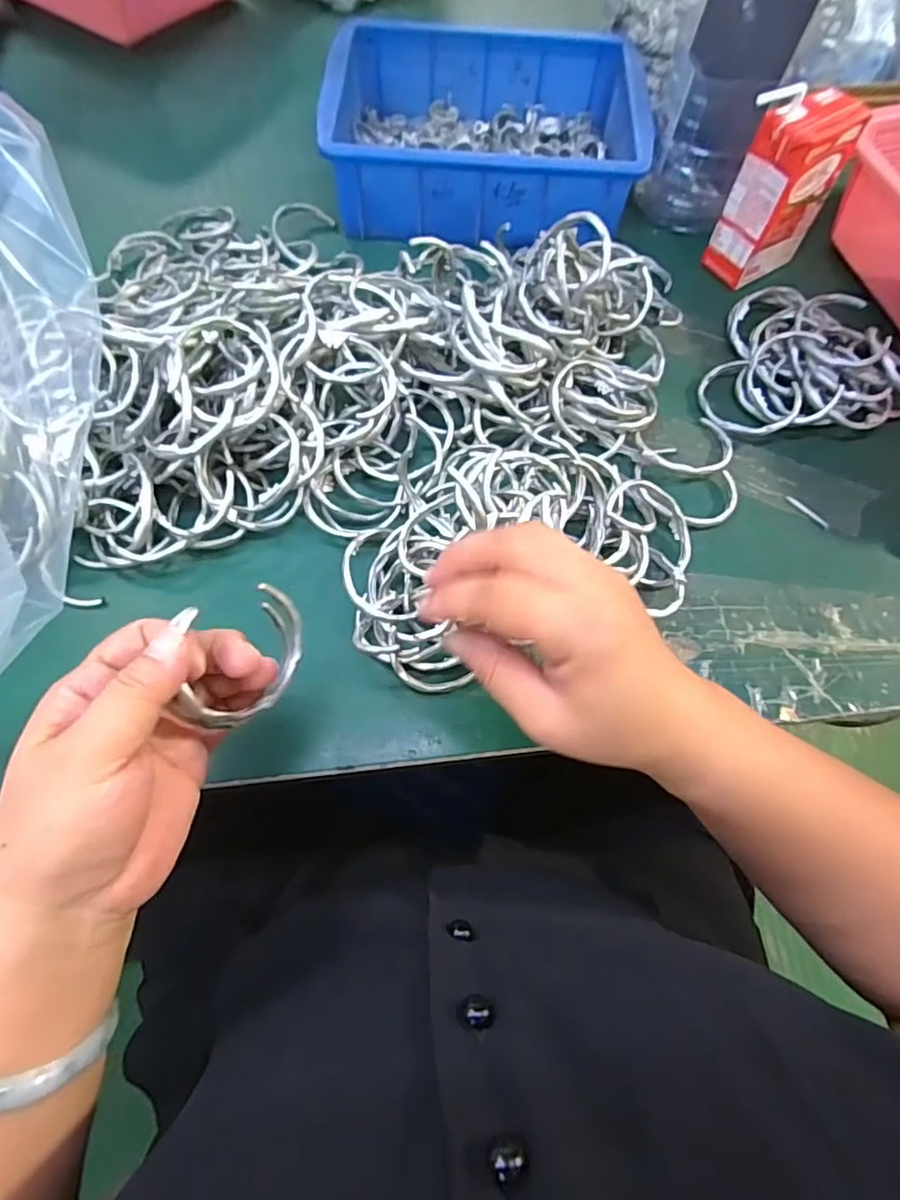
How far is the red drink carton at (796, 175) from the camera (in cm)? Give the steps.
Opposite edges: (824, 88), (733, 290)
True span ≈ 16.3 cm
Span in pixels = √((824 − 733)² + (290 − 88)²) = 222 px
Focal length ≈ 590 px
Depth = focal length × true span / span in pixels = 590 × 16.3 / 222 = 43.3 cm
